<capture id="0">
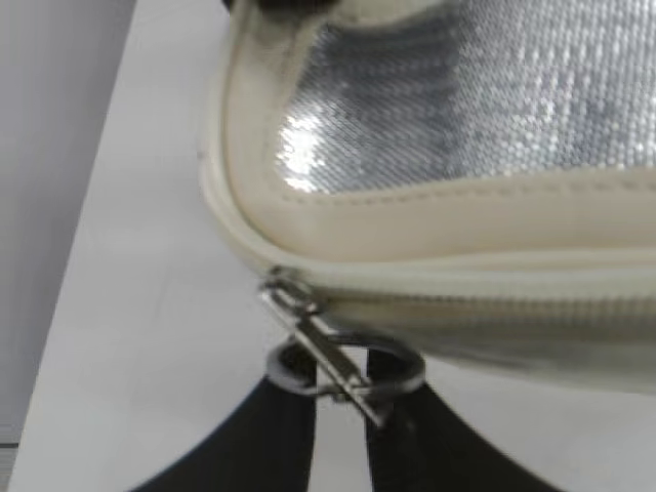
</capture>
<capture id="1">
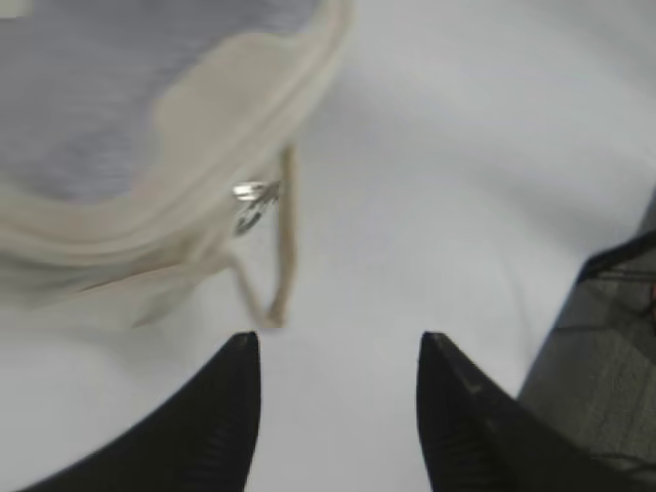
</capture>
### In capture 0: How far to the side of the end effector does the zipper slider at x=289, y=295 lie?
left: 9 millimetres

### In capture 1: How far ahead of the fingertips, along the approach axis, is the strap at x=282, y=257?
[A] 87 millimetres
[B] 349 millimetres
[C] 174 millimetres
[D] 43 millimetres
[C]

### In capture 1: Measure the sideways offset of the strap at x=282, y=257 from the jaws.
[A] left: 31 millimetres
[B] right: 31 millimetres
[A]

